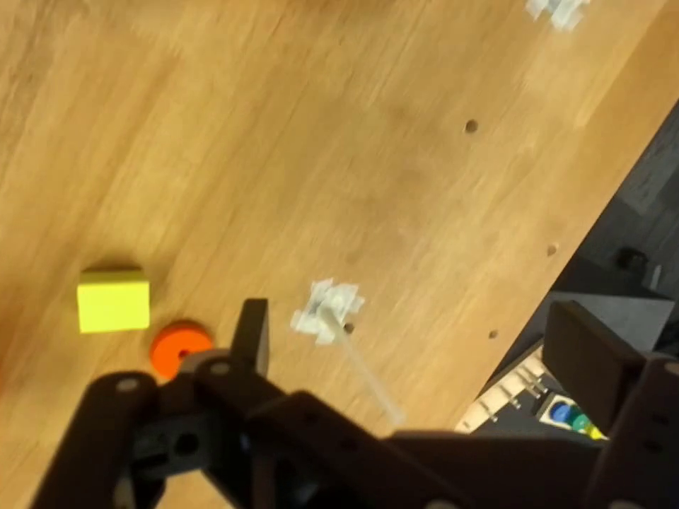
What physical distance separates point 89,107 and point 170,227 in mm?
74

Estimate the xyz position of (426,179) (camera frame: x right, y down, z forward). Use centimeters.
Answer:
(5.6, -4.9, 34.2)

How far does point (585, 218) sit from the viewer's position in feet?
1.358

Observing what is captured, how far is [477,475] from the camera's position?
3.44 inches

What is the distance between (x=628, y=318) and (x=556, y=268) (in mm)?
647

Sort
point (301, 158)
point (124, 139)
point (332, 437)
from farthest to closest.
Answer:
point (301, 158)
point (124, 139)
point (332, 437)

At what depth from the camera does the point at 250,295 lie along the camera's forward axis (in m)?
0.323

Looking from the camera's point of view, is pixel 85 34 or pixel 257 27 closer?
pixel 85 34

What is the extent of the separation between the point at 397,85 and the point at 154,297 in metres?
0.190

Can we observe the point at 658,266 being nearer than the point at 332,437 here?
No

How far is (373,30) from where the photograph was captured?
0.958 feet

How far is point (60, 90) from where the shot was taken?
24.1cm

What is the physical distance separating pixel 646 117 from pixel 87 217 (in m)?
0.391

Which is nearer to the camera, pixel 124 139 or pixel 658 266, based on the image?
pixel 124 139

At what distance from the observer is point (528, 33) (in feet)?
1.090

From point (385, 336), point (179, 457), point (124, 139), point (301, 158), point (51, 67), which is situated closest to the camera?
point (179, 457)

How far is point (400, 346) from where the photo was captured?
38.9 centimetres

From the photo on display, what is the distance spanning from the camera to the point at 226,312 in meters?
0.321

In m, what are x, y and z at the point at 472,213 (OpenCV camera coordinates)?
(0.092, -0.028, 0.368)

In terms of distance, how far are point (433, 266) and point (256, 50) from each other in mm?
189

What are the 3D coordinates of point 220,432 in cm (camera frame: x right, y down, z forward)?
(-2.6, 3.9, 11.3)

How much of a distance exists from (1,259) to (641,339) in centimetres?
105.6

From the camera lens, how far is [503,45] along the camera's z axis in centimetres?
32.9
